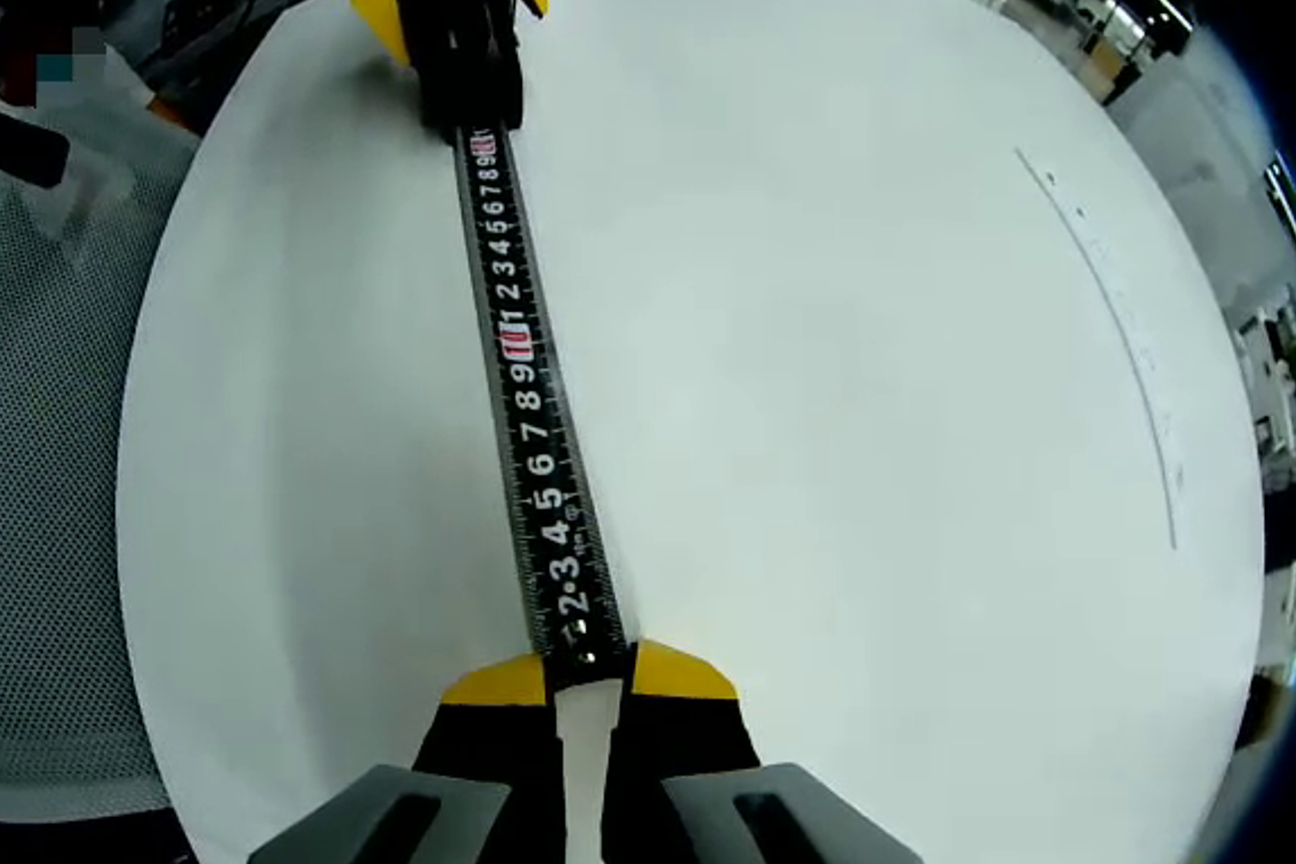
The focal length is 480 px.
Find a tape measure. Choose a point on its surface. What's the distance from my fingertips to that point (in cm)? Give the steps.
Where the fingertips would meet: at (604, 630), depth: about 12.5 cm
Tape measure: at (573, 618), depth: about 11.2 cm
Ahead = object depth - fingertip depth = 11.2 - 12.5 = -1.3 cm
Right of the fingertips: about -0.8 cm
Down from the fingertips: about -1.0 cm
Straight-line distance = sqrt(ahead^2 + right^2 + down^2) = sqrt((-1.3)^2 + (-0.8)^2 + (-1.0)^2) = 1.8 cm
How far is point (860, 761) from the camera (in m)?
0.107
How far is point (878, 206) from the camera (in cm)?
16.6
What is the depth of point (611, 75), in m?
0.190
